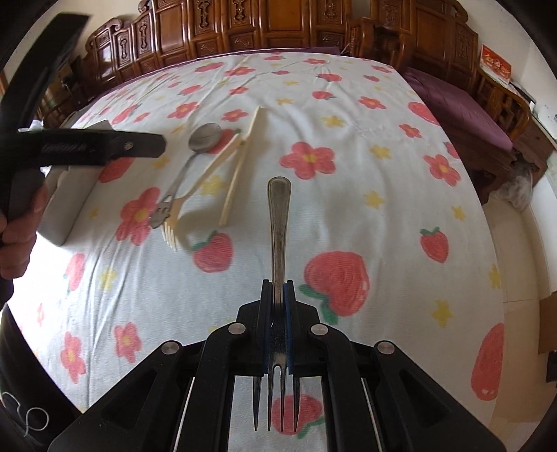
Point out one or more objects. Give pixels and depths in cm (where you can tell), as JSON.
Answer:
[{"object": "grey tray", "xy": [66, 212]}, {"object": "metal fork", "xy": [279, 236], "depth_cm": 14.4}]

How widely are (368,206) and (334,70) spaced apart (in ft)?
1.220

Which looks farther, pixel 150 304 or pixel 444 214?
pixel 444 214

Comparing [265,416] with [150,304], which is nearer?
[265,416]

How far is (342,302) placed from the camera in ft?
0.458

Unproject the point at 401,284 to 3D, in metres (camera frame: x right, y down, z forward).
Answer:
(0.095, 0.038, 0.141)

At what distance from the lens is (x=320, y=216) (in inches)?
6.83

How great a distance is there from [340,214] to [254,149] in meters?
0.118

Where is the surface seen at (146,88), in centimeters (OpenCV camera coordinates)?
(-36.8, -41.2, 41.3)

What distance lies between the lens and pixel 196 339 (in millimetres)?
132

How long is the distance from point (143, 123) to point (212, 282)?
331 mm

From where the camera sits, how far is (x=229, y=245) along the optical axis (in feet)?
0.546

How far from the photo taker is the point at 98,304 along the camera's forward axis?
0.473ft

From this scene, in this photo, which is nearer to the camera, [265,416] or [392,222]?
[265,416]

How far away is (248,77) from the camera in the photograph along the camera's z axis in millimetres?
337

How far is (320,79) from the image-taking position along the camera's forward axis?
0.316m

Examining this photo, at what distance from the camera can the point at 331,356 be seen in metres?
0.064

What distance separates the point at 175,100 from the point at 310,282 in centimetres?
40.5
